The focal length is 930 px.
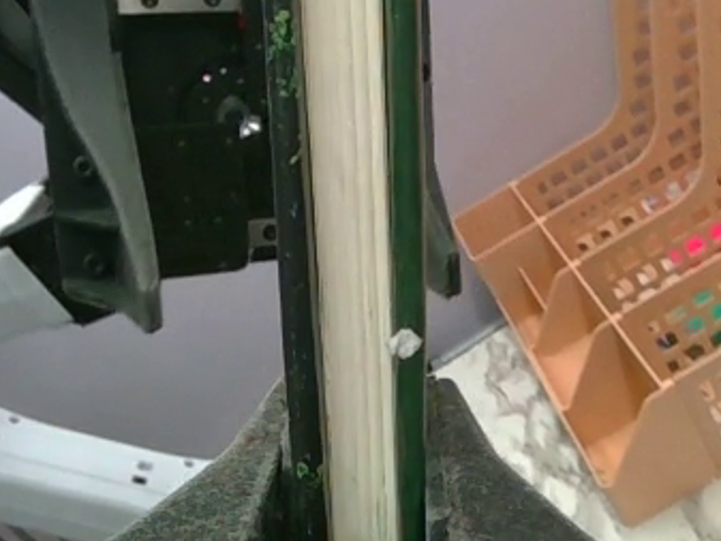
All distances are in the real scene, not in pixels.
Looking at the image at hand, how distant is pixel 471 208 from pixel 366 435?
734 mm

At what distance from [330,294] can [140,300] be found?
160mm

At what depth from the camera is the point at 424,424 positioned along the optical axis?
0.10 metres

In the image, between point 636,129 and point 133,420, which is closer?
point 636,129

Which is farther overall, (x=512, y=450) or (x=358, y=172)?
(x=512, y=450)

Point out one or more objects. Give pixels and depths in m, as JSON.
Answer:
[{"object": "covers", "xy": [356, 82], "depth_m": 0.088}]

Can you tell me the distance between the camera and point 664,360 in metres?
0.63

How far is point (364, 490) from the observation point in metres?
0.10

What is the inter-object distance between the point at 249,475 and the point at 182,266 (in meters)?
0.22

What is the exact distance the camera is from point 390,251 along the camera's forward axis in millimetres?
93

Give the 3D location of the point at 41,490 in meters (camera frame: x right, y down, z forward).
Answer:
(-0.184, 0.128, 0.546)

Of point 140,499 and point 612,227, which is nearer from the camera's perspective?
point 140,499

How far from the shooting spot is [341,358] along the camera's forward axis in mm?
95

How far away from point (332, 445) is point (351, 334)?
12 mm

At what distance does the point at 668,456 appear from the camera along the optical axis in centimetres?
55.7

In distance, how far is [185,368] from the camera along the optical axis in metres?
0.84

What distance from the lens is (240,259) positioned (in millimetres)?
315

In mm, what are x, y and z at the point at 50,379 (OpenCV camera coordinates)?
(-267, 95, 816)
